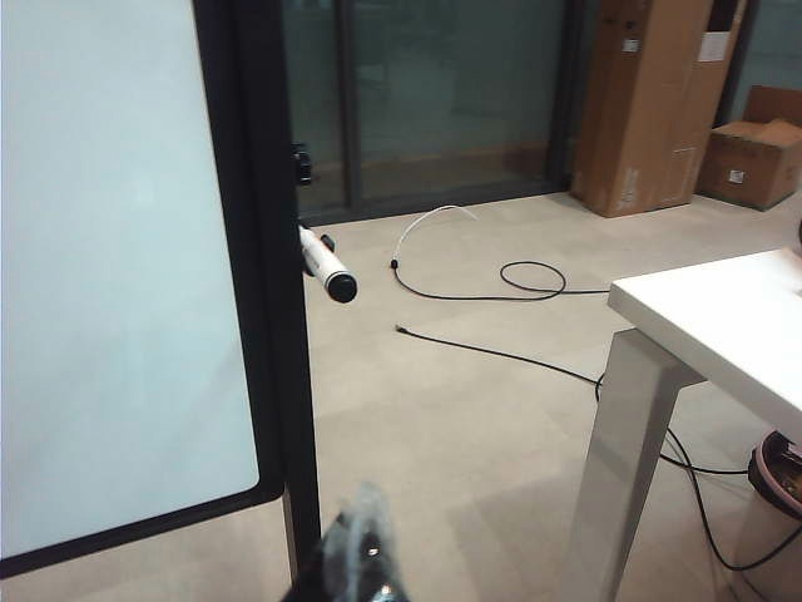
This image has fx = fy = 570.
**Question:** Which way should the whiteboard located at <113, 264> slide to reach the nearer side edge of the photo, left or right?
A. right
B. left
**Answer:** B

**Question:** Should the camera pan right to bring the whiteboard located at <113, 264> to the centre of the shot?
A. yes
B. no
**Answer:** B

